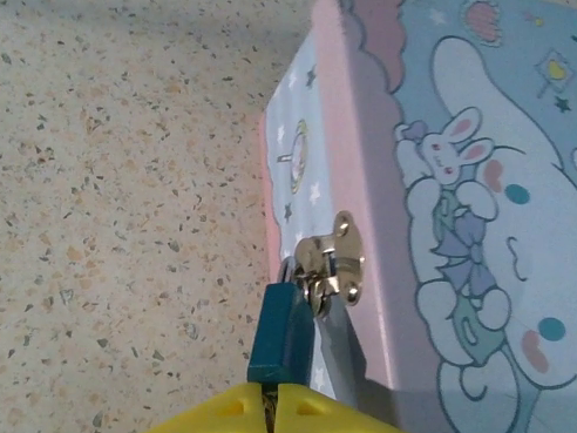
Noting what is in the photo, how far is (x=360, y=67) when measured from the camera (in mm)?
118

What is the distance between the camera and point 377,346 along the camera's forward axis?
0.317 feet

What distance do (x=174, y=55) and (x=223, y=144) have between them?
0.143 ft

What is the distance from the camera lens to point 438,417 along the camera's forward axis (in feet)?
0.303

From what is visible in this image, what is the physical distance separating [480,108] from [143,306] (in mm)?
118

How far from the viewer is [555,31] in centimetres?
15.4

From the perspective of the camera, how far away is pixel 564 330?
111mm

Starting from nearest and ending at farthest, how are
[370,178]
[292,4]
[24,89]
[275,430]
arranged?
[275,430], [370,178], [24,89], [292,4]

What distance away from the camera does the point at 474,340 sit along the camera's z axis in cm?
10.1

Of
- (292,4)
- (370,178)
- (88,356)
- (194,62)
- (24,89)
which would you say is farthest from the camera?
(292,4)

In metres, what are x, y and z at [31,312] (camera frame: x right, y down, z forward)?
(-0.080, 0.030, 0.136)

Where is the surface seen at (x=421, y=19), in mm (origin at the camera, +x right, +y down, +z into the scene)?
(37, -55, 133)

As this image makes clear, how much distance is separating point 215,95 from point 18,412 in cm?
13.2

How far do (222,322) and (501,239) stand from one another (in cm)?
9.2

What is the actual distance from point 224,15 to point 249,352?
0.145 metres

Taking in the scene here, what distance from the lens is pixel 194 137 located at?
0.178 metres

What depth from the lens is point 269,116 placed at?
17.8cm

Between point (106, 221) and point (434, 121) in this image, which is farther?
point (106, 221)

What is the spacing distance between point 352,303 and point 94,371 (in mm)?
86

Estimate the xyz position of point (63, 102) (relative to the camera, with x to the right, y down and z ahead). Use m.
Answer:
(-0.082, -0.041, 0.164)

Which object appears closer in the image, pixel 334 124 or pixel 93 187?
pixel 334 124

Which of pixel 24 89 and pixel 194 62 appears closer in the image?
pixel 24 89

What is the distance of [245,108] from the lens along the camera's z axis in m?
0.192
